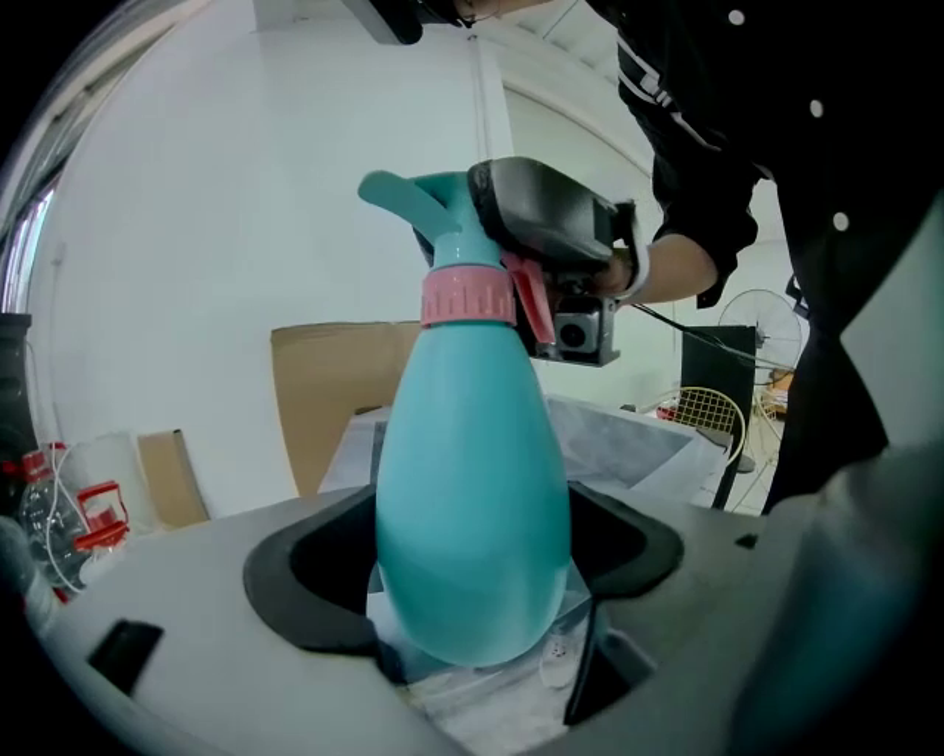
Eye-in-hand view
Operator: What is the depth value of the brown cardboard box located at (326, 400)? Answer in a sentence.
Robot: Judging by eye, the brown cardboard box located at (326, 400) is 48.8 centimeters from the camera.
Operator: What is the depth value of the teal plastic spray bottle located at (472, 504)? Answer in a sentence.
Robot: Judging by eye, the teal plastic spray bottle located at (472, 504) is 6.3 centimeters from the camera.
Operator: What is the depth value of the pink ribbed collar located at (469, 297)? Answer in a sentence.
Robot: Judging by eye, the pink ribbed collar located at (469, 297) is 8.1 centimeters from the camera.
Operator: Report the longest visible dimension of the pink ribbed collar located at (469, 297). Answer in a sentence.
Robot: The longest side of the pink ribbed collar located at (469, 297) is approximately 3.6 centimeters.
